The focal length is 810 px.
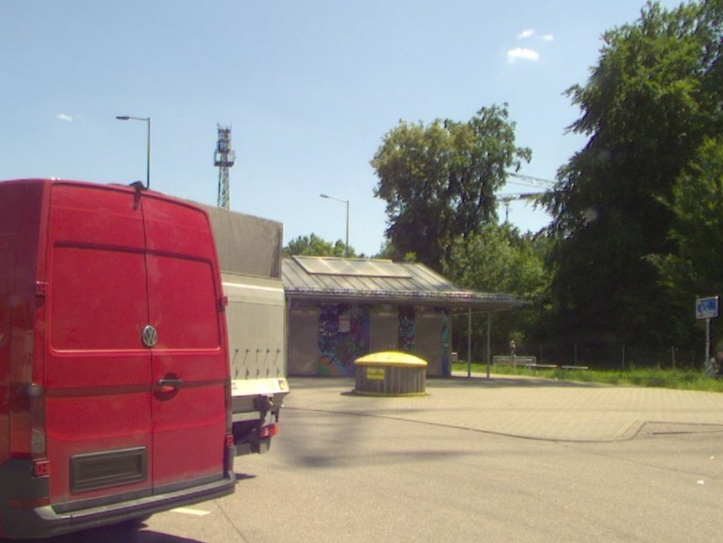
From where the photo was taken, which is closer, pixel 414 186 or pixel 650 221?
pixel 650 221

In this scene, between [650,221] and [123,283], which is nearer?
[123,283]

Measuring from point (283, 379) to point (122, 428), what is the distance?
14.4 feet

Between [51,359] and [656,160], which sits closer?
[51,359]

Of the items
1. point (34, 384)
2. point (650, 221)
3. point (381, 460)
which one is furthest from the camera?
point (650, 221)

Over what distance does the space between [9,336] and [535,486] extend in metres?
6.03

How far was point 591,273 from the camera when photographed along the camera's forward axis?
5423 cm

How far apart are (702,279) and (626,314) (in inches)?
691

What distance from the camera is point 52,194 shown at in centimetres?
493

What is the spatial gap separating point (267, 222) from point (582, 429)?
811cm

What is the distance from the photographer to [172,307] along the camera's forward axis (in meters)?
5.66

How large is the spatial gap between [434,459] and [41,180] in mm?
7182

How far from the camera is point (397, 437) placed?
13.2 m

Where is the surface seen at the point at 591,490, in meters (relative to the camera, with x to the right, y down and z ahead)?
(2.38, 2.19, 8.60)

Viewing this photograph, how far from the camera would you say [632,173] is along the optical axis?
54343mm

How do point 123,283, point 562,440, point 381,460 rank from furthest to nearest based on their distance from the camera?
point 562,440, point 381,460, point 123,283

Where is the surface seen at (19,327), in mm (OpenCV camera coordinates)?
(-2065, 321, 4738)

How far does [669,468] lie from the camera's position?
10.2m

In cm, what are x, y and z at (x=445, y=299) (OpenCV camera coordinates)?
(287, 97, 2886)

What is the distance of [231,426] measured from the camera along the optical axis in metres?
6.13

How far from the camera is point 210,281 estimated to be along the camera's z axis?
19.8ft

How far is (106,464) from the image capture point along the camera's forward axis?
16.5 ft

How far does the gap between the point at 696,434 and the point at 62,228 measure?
40.5 feet
